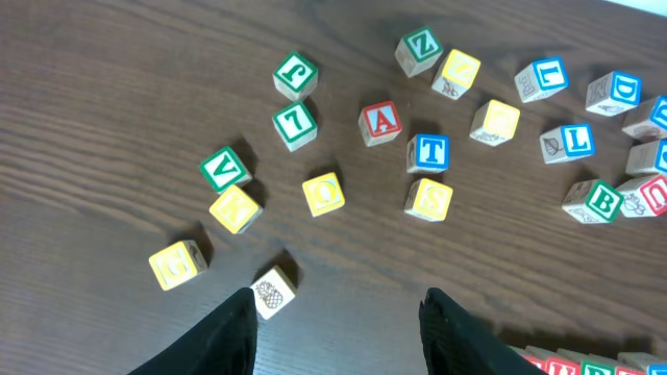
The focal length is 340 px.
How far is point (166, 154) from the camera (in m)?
0.311
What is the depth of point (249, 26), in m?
0.334
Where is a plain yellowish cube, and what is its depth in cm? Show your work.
Location: (235, 208)
Edges: (221, 195), (250, 224)
Span in the image = √((250 - 221)² + (224 - 195)²) = 41 px
Actual span ≈ 3.4 cm
Depth = focal length · actual span / span in the image = 340 · 3.4 / 41 = 28.2 cm
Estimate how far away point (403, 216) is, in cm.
32.0
